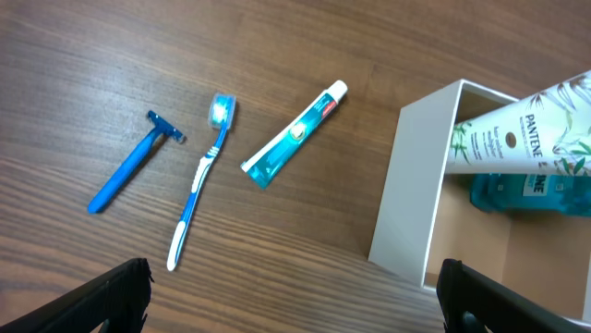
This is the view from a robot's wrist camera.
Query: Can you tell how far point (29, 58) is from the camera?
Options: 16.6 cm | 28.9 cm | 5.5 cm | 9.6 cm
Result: 28.9 cm
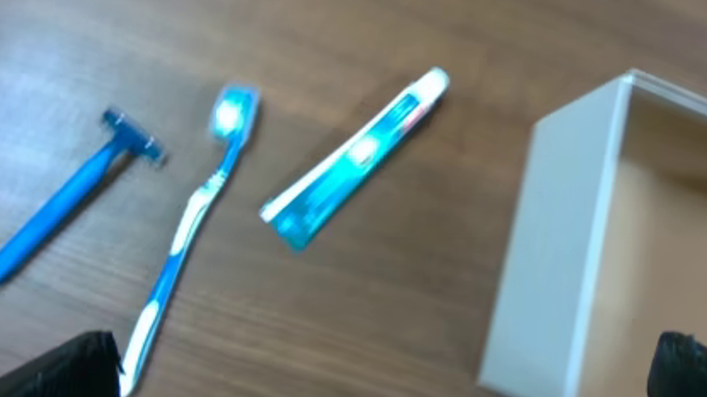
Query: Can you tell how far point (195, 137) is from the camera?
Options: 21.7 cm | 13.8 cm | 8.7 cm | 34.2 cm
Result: 34.2 cm
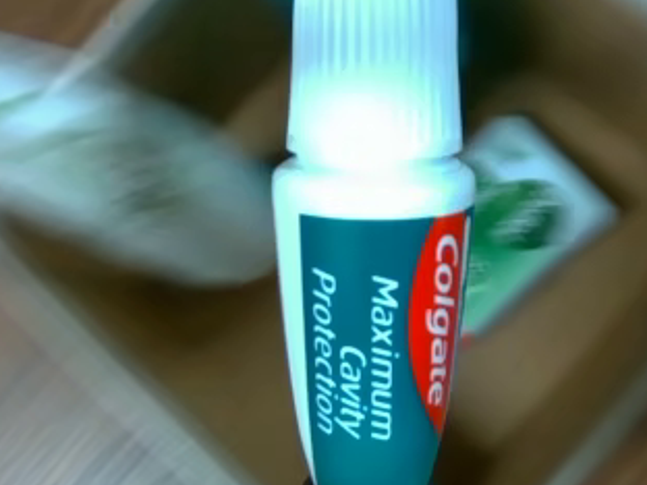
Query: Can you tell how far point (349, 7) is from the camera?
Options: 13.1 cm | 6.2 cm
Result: 6.2 cm
